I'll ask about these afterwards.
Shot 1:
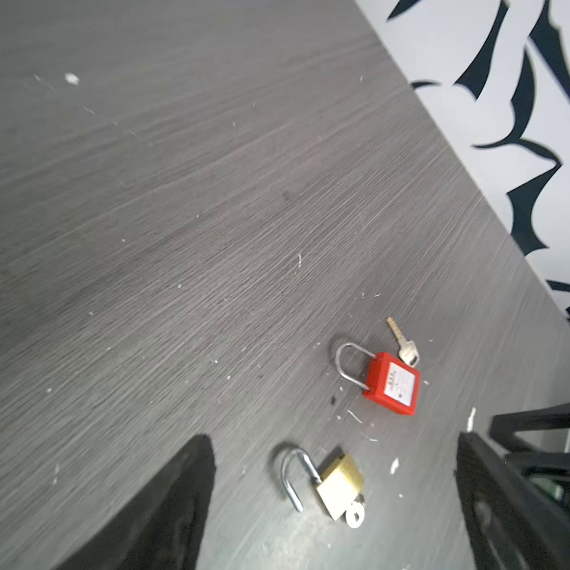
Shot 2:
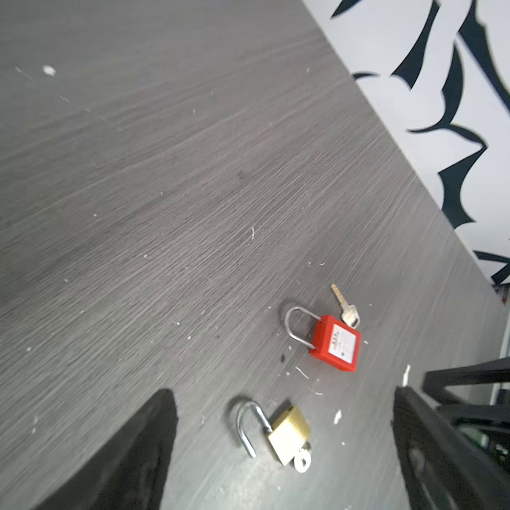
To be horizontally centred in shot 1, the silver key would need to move left.
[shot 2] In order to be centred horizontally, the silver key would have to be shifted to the left.
